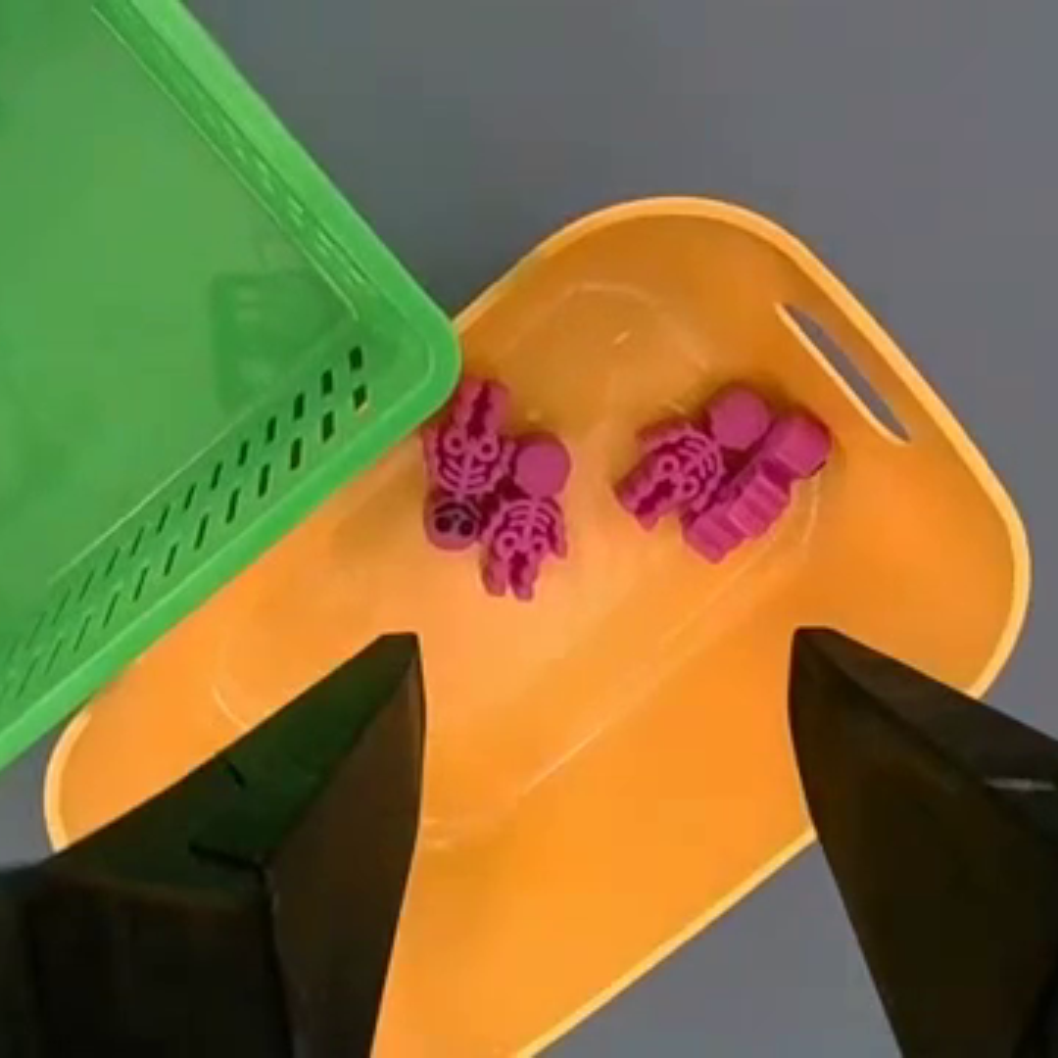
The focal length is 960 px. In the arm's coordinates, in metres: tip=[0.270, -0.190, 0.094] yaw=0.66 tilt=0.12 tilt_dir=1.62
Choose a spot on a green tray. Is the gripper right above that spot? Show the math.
Green tray: pixel (10, 336)
Going straight down, the gripper lands at: (535, 505)
Error right in the image ≈ -0.101 m
Error up in the image ≈ 0.033 m
Image right, in the arm's axes = (cos(yaw), sin(yaw)) = (cos(0.66), sin(0.66)) = (0.790, 0.613)
Image up, in the arm's axes = (-sin(yaw), cos(yaw)) = (-0.613, 0.790)
Move = error right × image right + error up × image up = -0.101 × (0.790, 0.613) + 0.033 × (-0.613, 0.790) = (-0.100, -0.036) m
New position = tip + move = (0.270, -0.190) + (-0.100, -0.036) = (0.170, -0.226) m
Length of the move = √((-0.100)² + (-0.036)²) = 0.106 m
Lined up (within 0.02 m)? 0.106 ≥ 0.02, so no
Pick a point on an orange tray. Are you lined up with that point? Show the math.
Orange tray: pixel (612, 818)
Going straight down, the gripper lands at: (535, 505)
Error right in the image ≈ 0.017 m
Error up in the image ≈ -0.065 m
Image right, in the arm's axes = (cos(yaw), sin(yaw)) = (cos(0.66), sin(0.66)) = (0.790, 0.613)
Image up, in the arm's axes = (-sin(yaw), cos(yaw)) = (-0.613, 0.790)
Move = error right × image right + error up × image up = 0.017 × (0.790, 0.613) + (-0.065) × (-0.613, 0.790) = (0.053, -0.041) m
New position = tip + move = (0.270, -0.190) + (0.053, -0.041) = (0.323, -0.231) m
Length of the move = √(0.053² + (-0.041)²) = 0.067 m
Lined up (within 0.02 m)? 0.067 ≥ 0.02, so no
